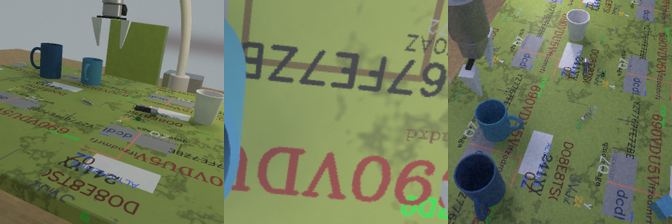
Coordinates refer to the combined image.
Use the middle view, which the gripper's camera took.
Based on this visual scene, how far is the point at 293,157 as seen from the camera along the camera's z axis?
274 millimetres

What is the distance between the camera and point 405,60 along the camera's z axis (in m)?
0.261

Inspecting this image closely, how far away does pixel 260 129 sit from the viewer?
26.5cm

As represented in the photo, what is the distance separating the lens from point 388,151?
279 millimetres
